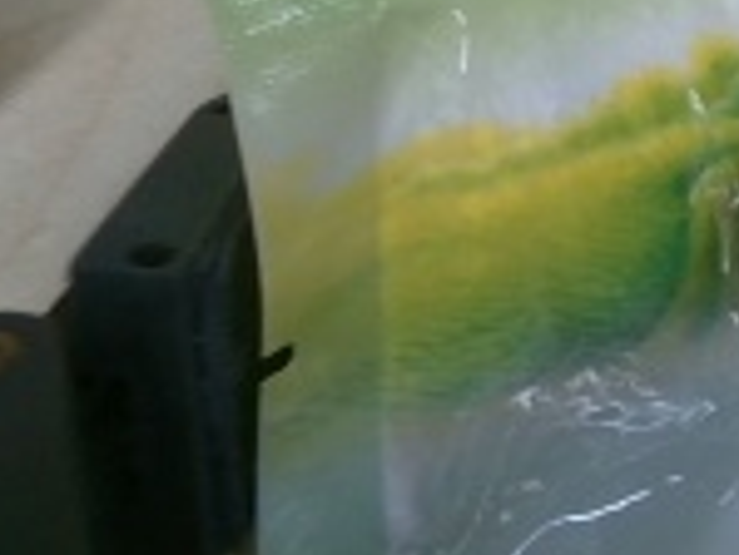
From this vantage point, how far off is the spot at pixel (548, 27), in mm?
Maybe 92 mm.
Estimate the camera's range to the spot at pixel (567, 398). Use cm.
The spot at pixel (567, 398) sits about 9.5 cm away.
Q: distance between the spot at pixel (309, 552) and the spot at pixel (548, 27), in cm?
~4.7 cm
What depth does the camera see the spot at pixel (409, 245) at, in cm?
The camera is 8.1 cm from the spot at pixel (409, 245).
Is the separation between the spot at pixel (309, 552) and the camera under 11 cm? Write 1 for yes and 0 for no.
1
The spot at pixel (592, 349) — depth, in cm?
About 9.5 cm.
